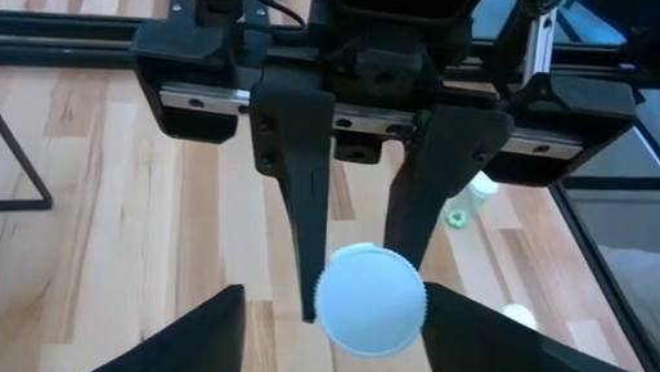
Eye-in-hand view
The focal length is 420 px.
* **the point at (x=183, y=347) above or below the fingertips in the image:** below
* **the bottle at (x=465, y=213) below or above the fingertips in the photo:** above
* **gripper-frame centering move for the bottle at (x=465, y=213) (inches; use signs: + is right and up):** [6.3, -2.7]
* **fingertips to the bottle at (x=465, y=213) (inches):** 13.7
